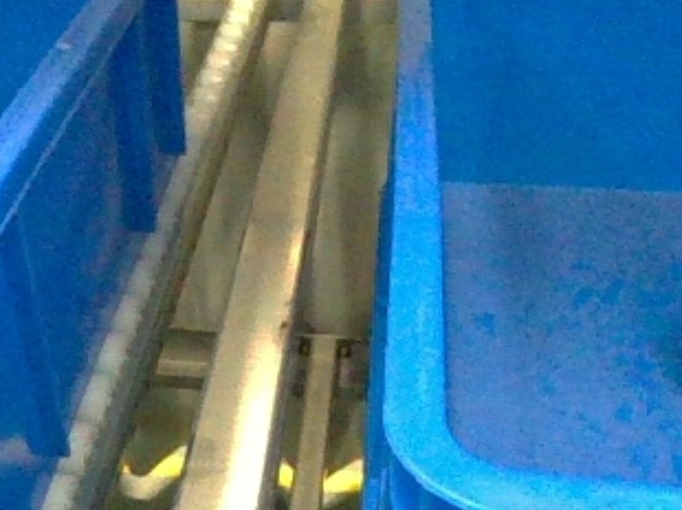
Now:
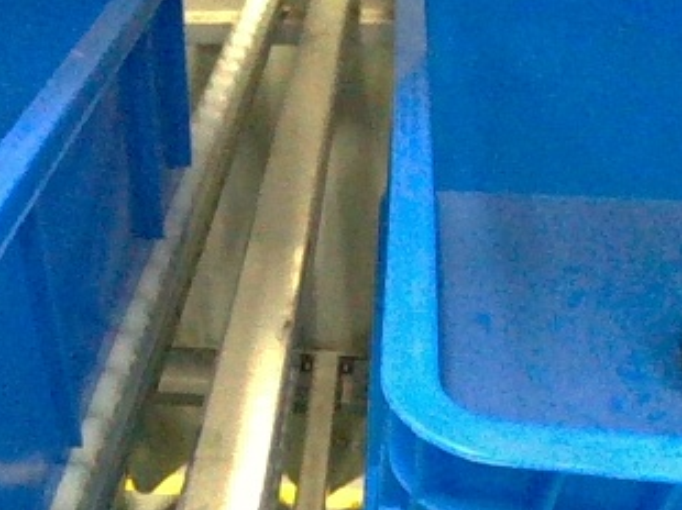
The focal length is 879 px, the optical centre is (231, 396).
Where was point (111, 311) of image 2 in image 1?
[100, 307]
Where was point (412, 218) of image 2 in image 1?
[418, 235]
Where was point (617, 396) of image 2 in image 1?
[625, 402]
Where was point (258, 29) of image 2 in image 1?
[256, 6]
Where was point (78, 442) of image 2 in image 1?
[65, 451]
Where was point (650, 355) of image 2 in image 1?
[659, 358]
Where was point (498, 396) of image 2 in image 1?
[501, 402]
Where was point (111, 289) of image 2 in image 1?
[101, 287]
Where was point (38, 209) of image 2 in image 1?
[20, 215]
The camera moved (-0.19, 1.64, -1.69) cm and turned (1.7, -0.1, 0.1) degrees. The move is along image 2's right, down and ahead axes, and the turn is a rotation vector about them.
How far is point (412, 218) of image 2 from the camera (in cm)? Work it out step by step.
Same point in image 1: (418, 235)
Lens distortion: small
With the camera's turn undone = (418, 235) rotated by (-1.7, 0.1, -0.1) degrees = (418, 261)
Parallax in y = 261 − 218 = 43 px
Pixels from centre = 261 − 396 = -135 px
Depth = (focal length × move down − pixels from centre × move ahead) ÷ parallax = (879 × 1.64 − (-135) × (-1.69)) ÷ 43 = (1441.56 − 228.15) ÷ 43 = 1213.41 ÷ 43 = 28.2 cm
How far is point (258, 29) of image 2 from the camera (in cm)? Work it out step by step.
Same point in image 1: (256, 6)
Lens distortion: small
With the camera's turn undone = (256, 6) rotated by (-1.7, 0.1, -0.1) degrees = (257, 37)
Parallax in y = 37 − 29 = 8 px, too small to triangulate
Depth by eye ≈ 89.6 cm
